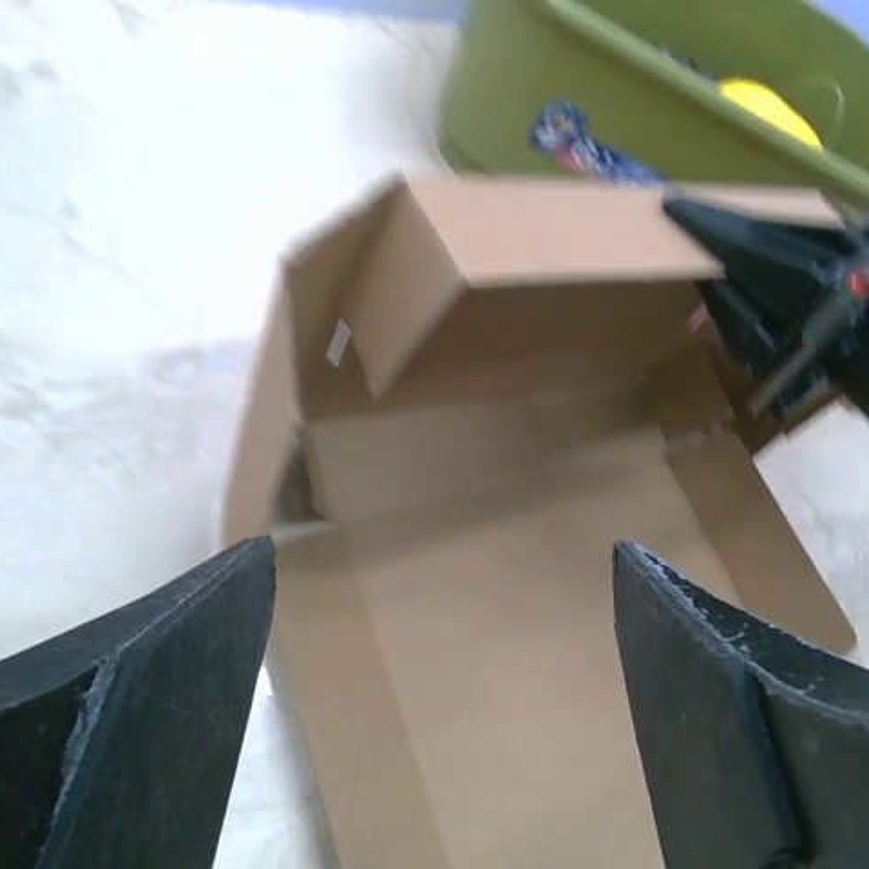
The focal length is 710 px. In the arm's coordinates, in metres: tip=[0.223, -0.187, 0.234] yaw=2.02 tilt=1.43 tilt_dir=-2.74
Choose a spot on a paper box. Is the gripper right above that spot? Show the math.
Paper box: at (491, 379)
Spot straight below the gripper: (281, 742)
Offset right in the image ≈ 0.091 m
Offset up in the image ≈ 0.209 m
Image right, in the arm's axes = (cos(yaw), sin(yaw)) = (cos(2.02), sin(2.02)) = (-0.434, 0.901)
Image up, in the arm's axes = (-sin(yaw), cos(yaw)) = (-0.901, -0.434)
Move = offset right × image right + offset up × image up = 0.091 × (-0.434, 0.901) + 0.209 × (-0.901, -0.434) = (-0.228, -0.009) m
Goal = tip + move = (0.223, -0.187) + (-0.228, -0.009) = (-0.005, -0.196) m
Distance to move = √((-0.228)² + (-0.009)²) = 0.228 m
Lined up (within 0.02 m)? 0.228 ≥ 0.02, so no
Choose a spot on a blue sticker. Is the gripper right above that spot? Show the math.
Blue sticker: at (560, 134)
Spot straight below the gripper: (281, 742)
Offset right in the image ≈ 0.126 m
Offset up in the image ≈ 0.410 m
Image right, in the arm's axes = (cos(yaw), sin(yaw)) = (cos(2.02), sin(2.02)) = (-0.434, 0.901)
Image up, in the arm's axes = (-sin(yaw), cos(yaw)) = (-0.901, -0.434)
Move = offset right × image right + offset up × image up = 0.126 × (-0.434, 0.901) + 0.410 × (-0.901, -0.434) = (-0.424, -0.064) m
Goal = tip + move = (0.223, -0.187) + (-0.424, -0.064) = (-0.201, -0.251) m
Distance to move = √((-0.424)² + (-0.064)²) = 0.429 m
Lined up (within 0.02 m)? 0.429 ≥ 0.02, so no
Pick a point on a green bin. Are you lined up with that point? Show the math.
Green bin: at (563, 85)
Spot straight below the gripper: (281, 742)
Offset right in the image ≈ 0.111 m
Offset up in the image ≈ 0.410 m
Image right, in the arm's axes = (cos(yaw), sin(yaw)) = (cos(2.02), sin(2.02)) = (-0.434, 0.901)
Image up, in the arm's axes = (-sin(yaw), cos(yaw)) = (-0.901, -0.434)
Move = offset right × image right + offset up × image up = 0.111 × (-0.434, 0.901) + 0.410 × (-0.901, -0.434) = (-0.418, -0.078) m
Goal = tip + move = (0.223, -0.187) + (-0.418, -0.078) = (-0.195, -0.265) m
Distance to move = √((-0.418)² + (-0.078)²) = 0.425 m
Lined up (within 0.02 m)? 0.425 ≥ 0.02, so no
